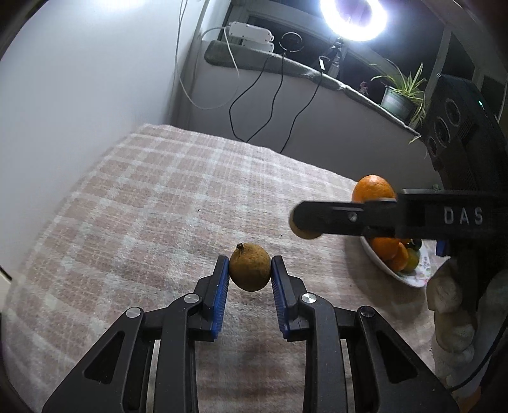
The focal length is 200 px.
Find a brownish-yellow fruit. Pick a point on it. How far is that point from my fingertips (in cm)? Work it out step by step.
Where the fingertips would meet: at (249, 262), depth ≈ 13.1 cm
Brownish-yellow fruit: at (249, 261), depth ≈ 10.9 cm
Ahead = object depth - fingertip depth = 10.9 - 13.1 = -2.2 cm
Right of the fingertips ≈ 0.0 cm
Down from the fingertips ≈ -0.6 cm
Total distance = √(ahead² + right² + down²) = √((-2.2)² + 0.0² + (-0.6)²) = 2.3 cm
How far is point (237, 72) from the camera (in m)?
0.450
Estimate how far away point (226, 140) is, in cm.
32.5
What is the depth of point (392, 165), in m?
0.631
